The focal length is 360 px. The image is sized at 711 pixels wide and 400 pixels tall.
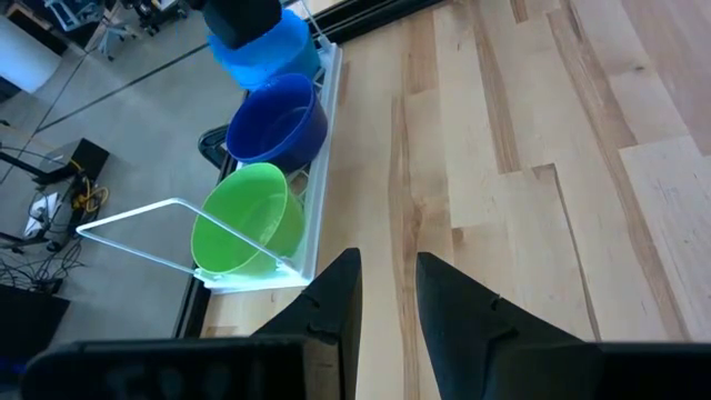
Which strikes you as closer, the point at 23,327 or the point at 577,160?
the point at 577,160

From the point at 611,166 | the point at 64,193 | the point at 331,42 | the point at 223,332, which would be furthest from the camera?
the point at 64,193

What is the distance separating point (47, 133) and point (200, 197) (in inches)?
113.40

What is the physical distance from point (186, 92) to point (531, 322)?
126.76 inches

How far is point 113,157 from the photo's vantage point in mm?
2843

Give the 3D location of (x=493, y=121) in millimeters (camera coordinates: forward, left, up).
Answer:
(335, -126, 76)

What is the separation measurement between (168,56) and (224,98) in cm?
142.4

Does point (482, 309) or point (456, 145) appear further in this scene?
point (456, 145)

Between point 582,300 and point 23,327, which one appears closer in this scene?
point 582,300

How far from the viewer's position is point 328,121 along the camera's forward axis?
1.432 ft

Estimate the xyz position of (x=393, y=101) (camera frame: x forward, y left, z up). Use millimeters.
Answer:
(410, -40, 116)

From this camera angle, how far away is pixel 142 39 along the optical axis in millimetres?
3956

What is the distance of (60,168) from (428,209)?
3185 millimetres

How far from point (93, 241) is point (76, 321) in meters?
0.551

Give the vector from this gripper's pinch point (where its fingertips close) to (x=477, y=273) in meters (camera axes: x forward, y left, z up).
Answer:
(0.167, -0.081, -0.035)

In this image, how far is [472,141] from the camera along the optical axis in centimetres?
33.5

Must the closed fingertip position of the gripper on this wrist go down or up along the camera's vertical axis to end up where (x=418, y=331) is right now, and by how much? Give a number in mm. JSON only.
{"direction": "down", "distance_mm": 79}

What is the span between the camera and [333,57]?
48.3 centimetres

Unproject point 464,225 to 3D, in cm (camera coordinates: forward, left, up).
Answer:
(30.0, -8.8, -1.8)

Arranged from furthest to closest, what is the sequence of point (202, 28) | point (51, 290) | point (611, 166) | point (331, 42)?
point (202, 28), point (51, 290), point (331, 42), point (611, 166)

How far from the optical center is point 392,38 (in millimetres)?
468

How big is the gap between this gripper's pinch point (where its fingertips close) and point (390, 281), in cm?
20.3

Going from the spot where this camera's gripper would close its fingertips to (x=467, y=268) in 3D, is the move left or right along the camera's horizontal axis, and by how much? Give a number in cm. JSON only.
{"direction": "right", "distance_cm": 7.5}

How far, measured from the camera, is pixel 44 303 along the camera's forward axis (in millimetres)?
2014

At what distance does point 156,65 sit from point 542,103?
3.946 m

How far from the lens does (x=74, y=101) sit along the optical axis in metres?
3.893

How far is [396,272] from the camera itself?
308 mm
